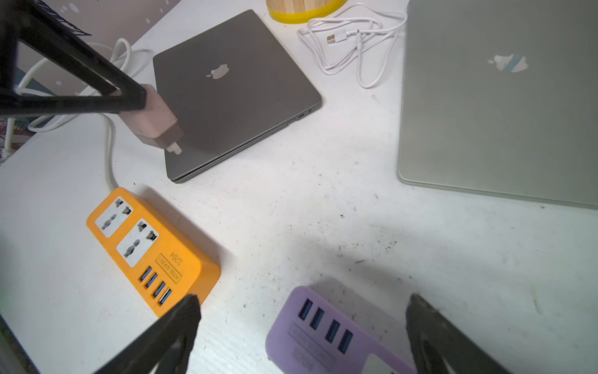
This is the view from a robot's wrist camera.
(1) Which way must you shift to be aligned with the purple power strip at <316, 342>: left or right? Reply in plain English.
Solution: Right, that's it.
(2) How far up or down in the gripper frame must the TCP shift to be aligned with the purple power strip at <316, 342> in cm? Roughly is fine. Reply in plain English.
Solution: I'd say 6 cm down.
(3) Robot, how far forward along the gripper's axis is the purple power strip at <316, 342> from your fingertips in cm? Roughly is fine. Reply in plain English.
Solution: The purple power strip at <316, 342> is 2 cm ahead.
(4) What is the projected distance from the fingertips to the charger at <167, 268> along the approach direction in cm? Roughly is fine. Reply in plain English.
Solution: I'd say 7 cm.
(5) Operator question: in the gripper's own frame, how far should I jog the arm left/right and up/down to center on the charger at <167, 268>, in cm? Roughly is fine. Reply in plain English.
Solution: To center the charger at <167, 268> on the tool axis, the gripper moves 12 cm left and 5 cm down.
